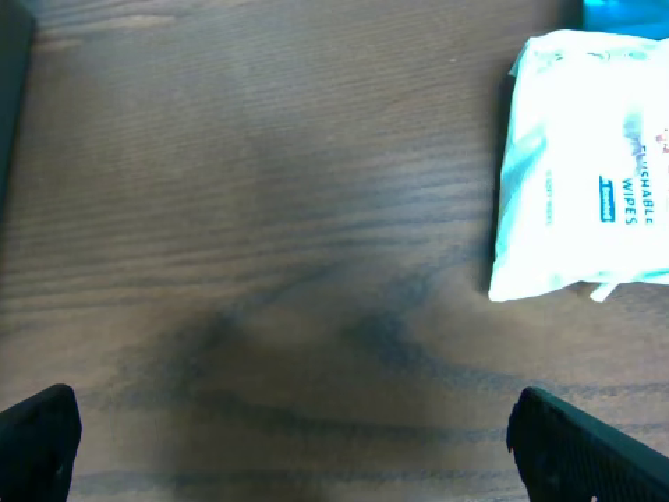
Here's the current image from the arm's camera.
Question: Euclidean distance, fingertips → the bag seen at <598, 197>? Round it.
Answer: Around 14 centimetres, I'd say.

